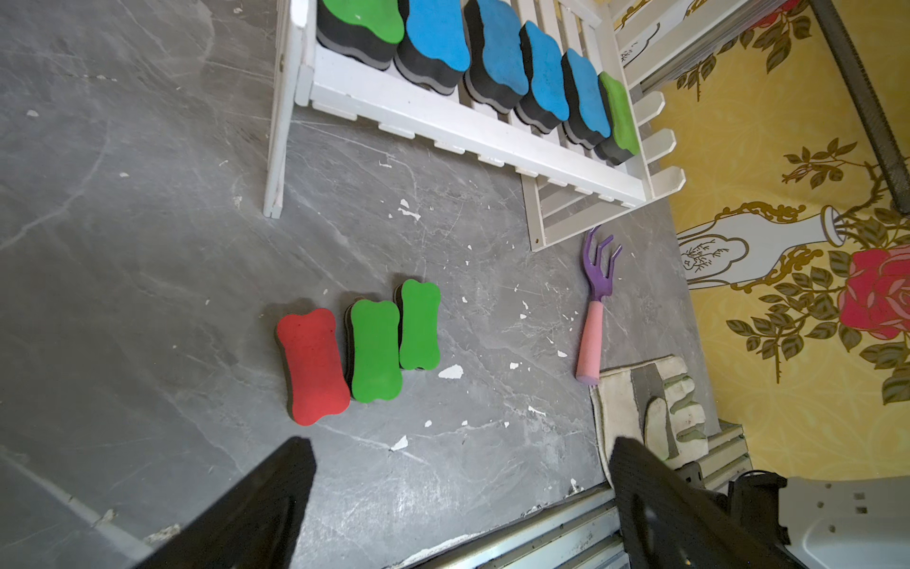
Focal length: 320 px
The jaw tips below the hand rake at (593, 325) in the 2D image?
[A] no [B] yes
[B]

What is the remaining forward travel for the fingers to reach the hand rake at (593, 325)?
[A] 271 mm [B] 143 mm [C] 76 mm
[A]

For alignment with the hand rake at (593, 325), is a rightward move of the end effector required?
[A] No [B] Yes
[B]

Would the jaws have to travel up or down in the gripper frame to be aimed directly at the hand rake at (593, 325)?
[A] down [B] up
[A]

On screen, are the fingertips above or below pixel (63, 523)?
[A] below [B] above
[B]

